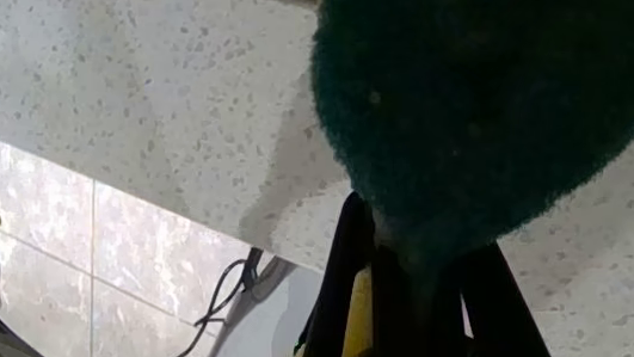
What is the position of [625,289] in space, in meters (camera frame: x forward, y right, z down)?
(0.241, 0.098, 0.035)

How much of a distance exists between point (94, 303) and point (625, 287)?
1.58 m

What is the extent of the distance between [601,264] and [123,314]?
4.989 ft

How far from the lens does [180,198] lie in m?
0.33

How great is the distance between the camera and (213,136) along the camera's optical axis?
1.026 feet

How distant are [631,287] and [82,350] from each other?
1675mm

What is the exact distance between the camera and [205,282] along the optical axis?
1.52m

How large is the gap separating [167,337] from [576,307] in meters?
1.44

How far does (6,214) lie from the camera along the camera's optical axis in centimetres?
177.0

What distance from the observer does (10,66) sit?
14.50 inches

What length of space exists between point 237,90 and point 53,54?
101mm

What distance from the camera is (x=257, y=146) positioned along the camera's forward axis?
0.992 feet

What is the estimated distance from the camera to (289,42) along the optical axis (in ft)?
0.93

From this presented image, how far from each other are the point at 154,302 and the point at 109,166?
1300mm

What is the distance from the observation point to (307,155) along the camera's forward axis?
29.1cm

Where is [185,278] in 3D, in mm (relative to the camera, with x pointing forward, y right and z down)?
(1540, -262, 203)

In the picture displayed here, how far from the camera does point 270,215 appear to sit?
1.010 ft

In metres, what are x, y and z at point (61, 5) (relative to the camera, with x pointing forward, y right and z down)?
(0.338, -0.109, -0.073)
